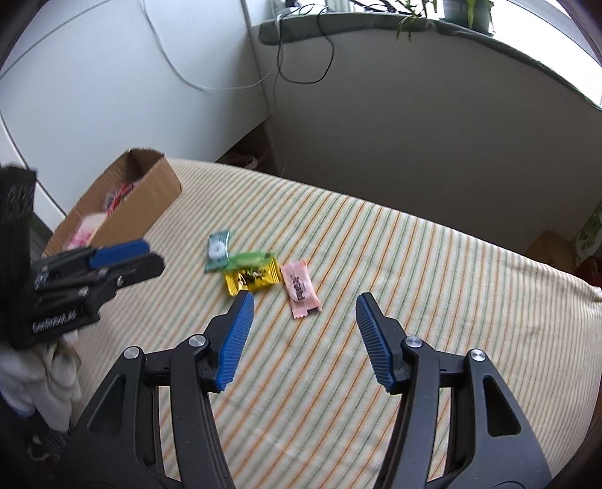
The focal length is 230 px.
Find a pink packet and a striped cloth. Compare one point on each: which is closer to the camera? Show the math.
Pink packet: at (295, 274), depth ≈ 19.1 cm
Striped cloth: at (304, 415), depth ≈ 12.7 cm
Comparison: 12.7 < 19.1
Answer: striped cloth
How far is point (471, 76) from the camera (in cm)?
29.2
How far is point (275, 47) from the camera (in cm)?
45.3
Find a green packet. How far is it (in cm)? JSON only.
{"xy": [256, 258], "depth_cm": 19.9}
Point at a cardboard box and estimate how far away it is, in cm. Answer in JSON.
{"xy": [132, 218], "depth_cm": 22.7}
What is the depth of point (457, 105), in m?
0.361
